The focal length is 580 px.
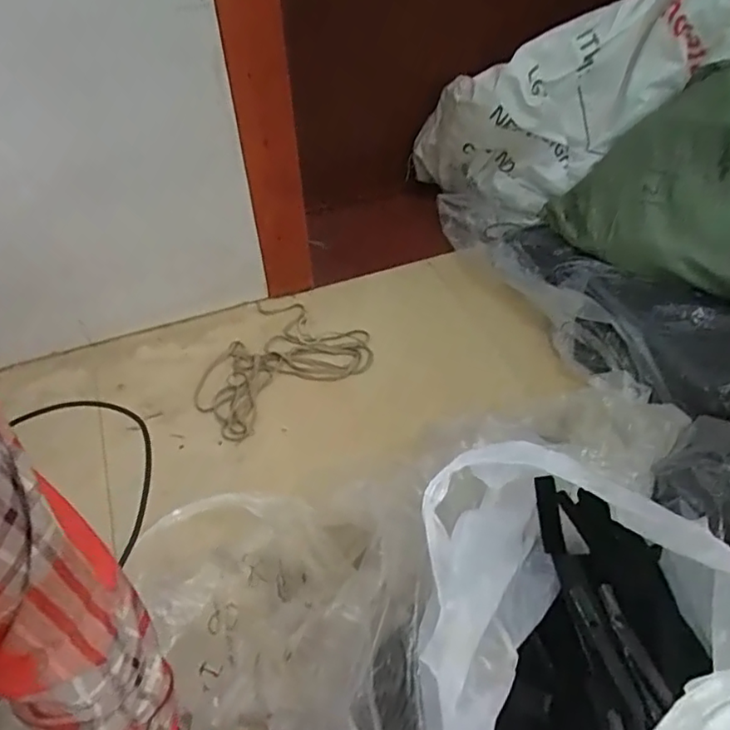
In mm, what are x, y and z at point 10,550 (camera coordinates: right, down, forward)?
(-147, 77, 240)

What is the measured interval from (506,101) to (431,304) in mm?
358

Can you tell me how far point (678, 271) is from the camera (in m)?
0.86

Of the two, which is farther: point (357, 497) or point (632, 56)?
point (632, 56)

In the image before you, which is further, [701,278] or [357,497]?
[701,278]

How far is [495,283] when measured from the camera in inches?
38.66

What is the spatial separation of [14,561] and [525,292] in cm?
82.3

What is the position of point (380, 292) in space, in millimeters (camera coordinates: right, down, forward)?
(30, -141, 1118)

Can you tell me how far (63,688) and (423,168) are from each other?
1.03 m

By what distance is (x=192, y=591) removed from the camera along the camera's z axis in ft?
1.83

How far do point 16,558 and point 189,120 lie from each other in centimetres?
72.4

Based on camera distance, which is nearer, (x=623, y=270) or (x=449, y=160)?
(x=623, y=270)

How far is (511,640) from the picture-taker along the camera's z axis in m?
0.37

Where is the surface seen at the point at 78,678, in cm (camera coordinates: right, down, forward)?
(-14.0, 15.3, 28.3)

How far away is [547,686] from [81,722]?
0.28 meters

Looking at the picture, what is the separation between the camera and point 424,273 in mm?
1054

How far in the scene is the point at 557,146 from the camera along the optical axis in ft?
3.36

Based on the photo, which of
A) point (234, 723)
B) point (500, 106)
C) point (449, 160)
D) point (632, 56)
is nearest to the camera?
point (234, 723)

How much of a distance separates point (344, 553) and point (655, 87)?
2.964 feet

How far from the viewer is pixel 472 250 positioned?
1075mm

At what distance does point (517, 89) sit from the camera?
899 mm

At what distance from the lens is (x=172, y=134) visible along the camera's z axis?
834 millimetres

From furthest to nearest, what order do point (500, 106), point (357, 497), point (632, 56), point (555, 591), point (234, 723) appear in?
1. point (632, 56)
2. point (500, 106)
3. point (357, 497)
4. point (234, 723)
5. point (555, 591)
